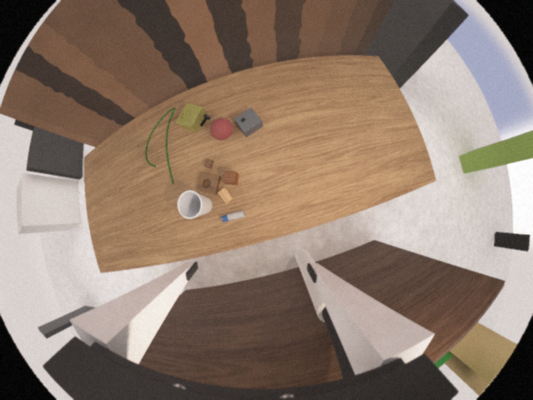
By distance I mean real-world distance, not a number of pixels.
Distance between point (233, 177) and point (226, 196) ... 63 millimeters
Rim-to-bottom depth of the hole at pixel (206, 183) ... 13 millimeters
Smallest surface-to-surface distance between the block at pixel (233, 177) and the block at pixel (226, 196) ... 10 millimeters
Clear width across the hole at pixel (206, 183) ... 27 millimeters
